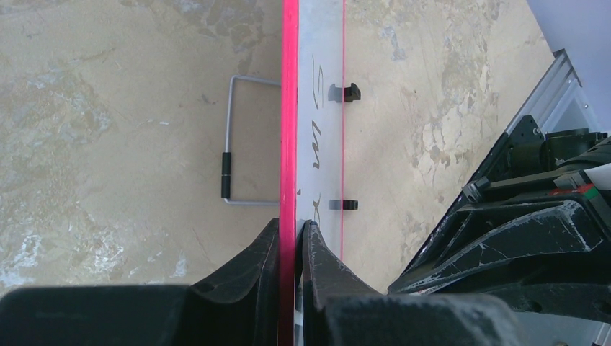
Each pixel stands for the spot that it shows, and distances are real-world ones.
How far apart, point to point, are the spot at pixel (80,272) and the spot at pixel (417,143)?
Around 0.463 m.

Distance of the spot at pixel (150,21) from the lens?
Roughly 0.334 m.

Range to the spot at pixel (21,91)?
The spot at pixel (21,91) sits about 0.287 m away.

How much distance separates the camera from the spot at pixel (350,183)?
Roughly 0.437 m from the viewpoint.

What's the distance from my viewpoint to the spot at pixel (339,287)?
Close to 0.075 m.

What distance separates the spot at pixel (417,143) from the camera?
Around 0.490 m.

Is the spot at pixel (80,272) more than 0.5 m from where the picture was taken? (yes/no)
No.

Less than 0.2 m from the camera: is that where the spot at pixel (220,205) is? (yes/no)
No.

